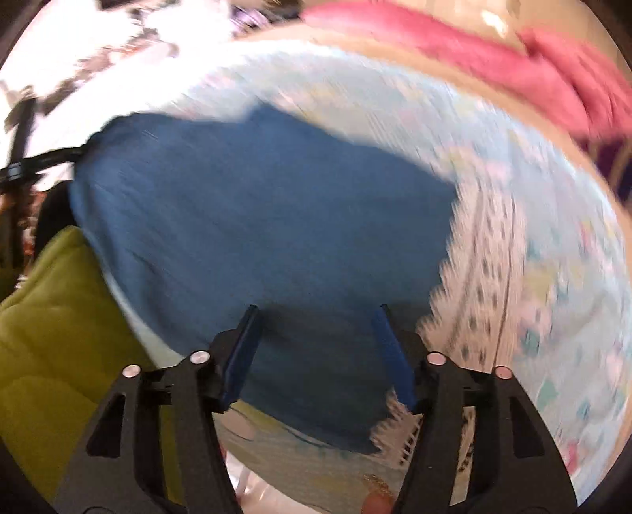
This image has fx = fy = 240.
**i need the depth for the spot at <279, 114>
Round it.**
The spot at <279, 114> appears at a camera distance of 23 centimetres.

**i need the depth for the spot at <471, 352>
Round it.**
The spot at <471, 352> appears at a camera distance of 12 centimetres.

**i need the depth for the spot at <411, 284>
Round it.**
The spot at <411, 284> appears at a camera distance of 14 centimetres.

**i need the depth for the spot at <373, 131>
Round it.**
The spot at <373, 131> appears at a camera distance of 24 centimetres.

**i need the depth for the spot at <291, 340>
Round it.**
The spot at <291, 340> appears at a camera distance of 13 centimetres.

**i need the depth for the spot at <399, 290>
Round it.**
The spot at <399, 290> appears at a camera distance of 14 centimetres.

